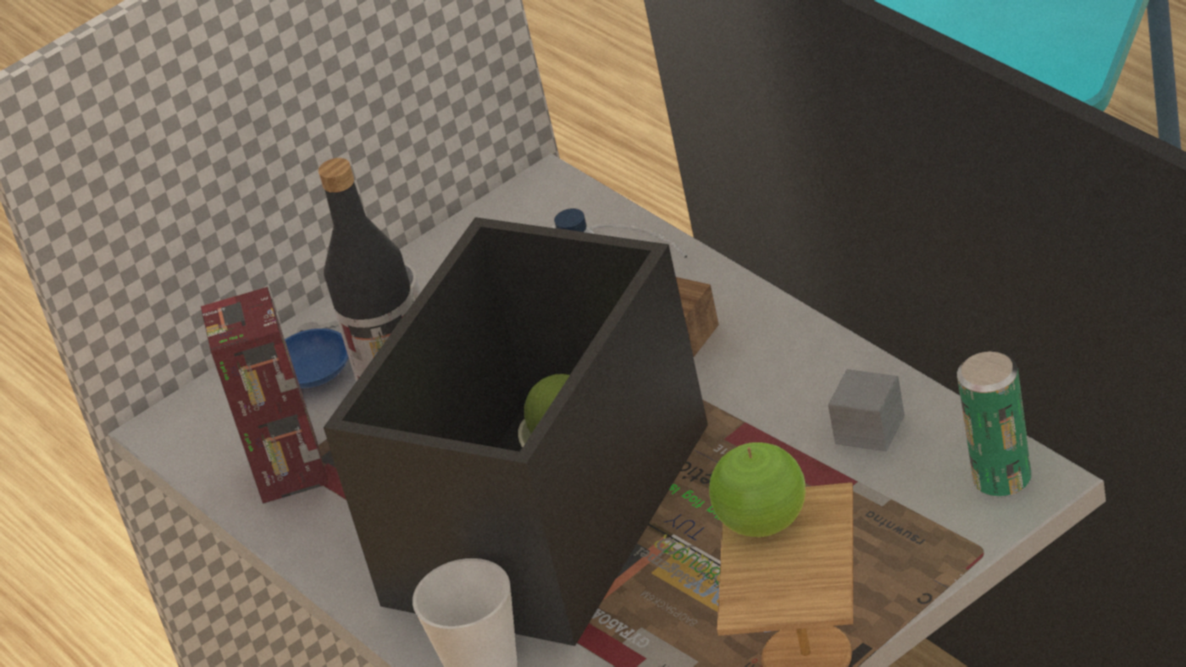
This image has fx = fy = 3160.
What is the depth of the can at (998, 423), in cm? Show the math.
Real span ≈ 5.2 cm
Endpoints: (965, 428), (1023, 420)
Apparent span = √((1023 − 965)² + (428 − 420)²) = 59 px
Distance from the camera = focal length × real span ÷ apparent span = 3160 × 5.2 ÷ 59 = 278.5 cm
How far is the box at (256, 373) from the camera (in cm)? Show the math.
Real span ≈ 20.6 cm
Endpoints: (232, 297), (295, 493)
Apparent span = √((295 − 232)² + (493 − 297)²) = 206 px
Distance from the camera = focal length × real span ÷ apparent span = 3160 × 20.6 ÷ 206 = 316.0 cm
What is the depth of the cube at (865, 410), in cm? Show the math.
Real span ≈ 7.0 cm
Endpoints: (860, 447), (871, 372)
Apparent span = √((871 − 860)² + (447 − 372)²) = 76 px
Distance from the camera = focal length × real span ÷ apparent span = 3160 × 7.0 ÷ 76 = 291.1 cm
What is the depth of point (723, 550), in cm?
267.0
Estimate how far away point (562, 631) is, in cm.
279.0
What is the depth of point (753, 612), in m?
2.607
